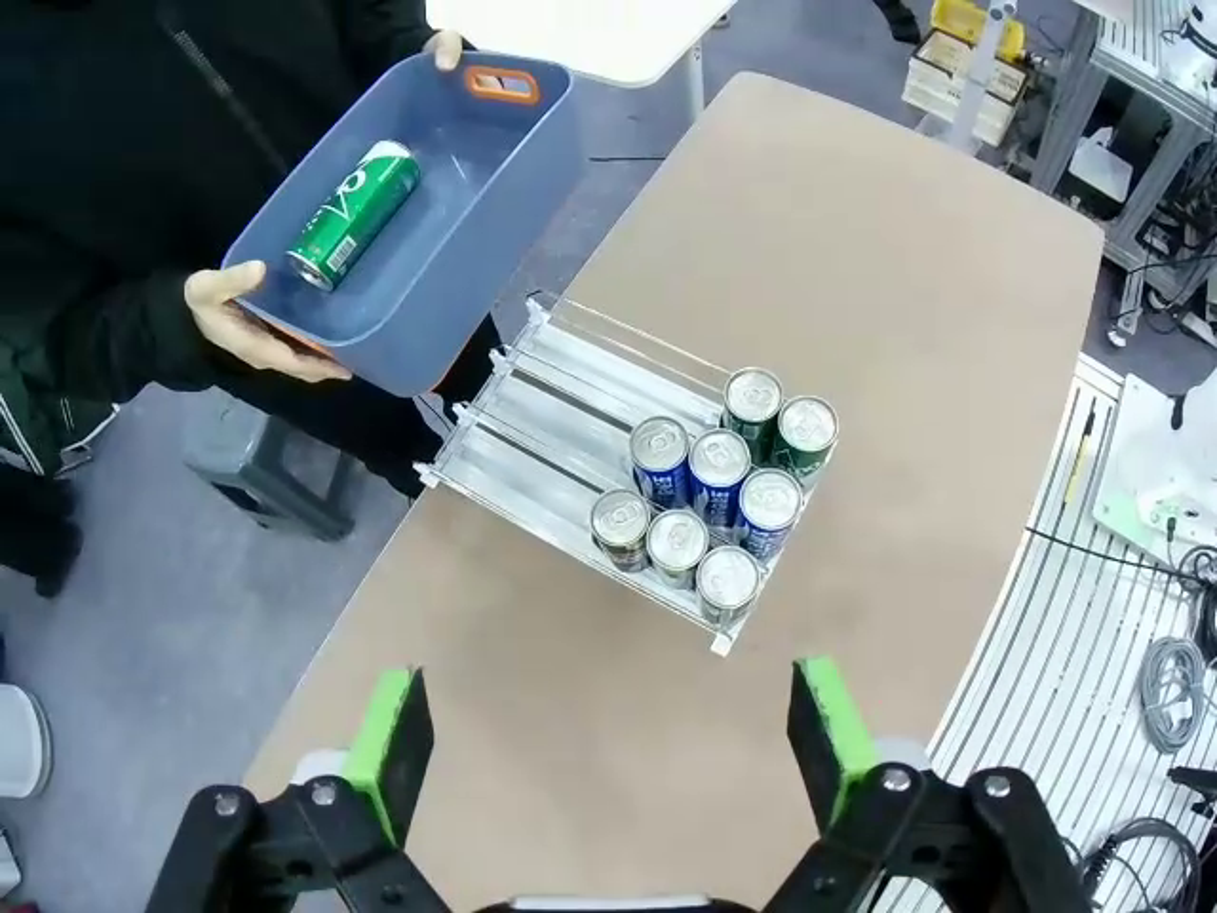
Question: Suppose a coordinate system puts the Pepsi can at (x=719, y=461) at a lower x than the green can at (x=366, y=200). Toward which image side, right or left, does x increase?
Answer: left

Question: Suppose a caption reads 'the green can at (x=366, y=200) appears on the right side of the Pepsi can at (x=719, y=461)'. Is the caption in error?
Answer: yes

Question: Treated as a south-up map, would the Pepsi can at (x=719, y=461) lie to the south of the green can at (x=366, y=200)?
Answer: no

